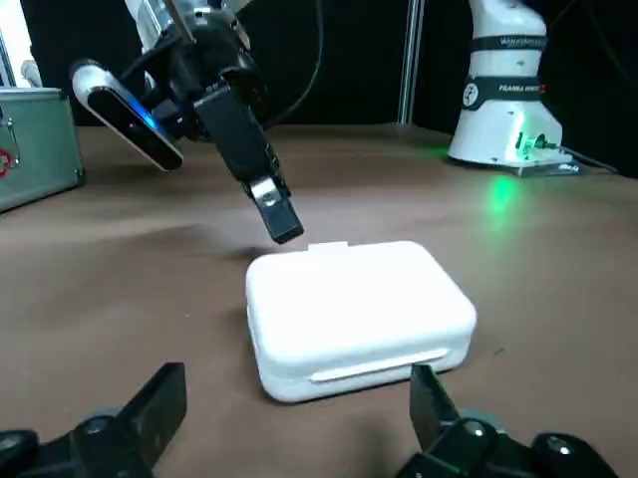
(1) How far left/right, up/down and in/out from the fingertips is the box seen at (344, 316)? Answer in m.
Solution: 0.019 metres to the right, 0.015 metres up, 0.024 metres forward
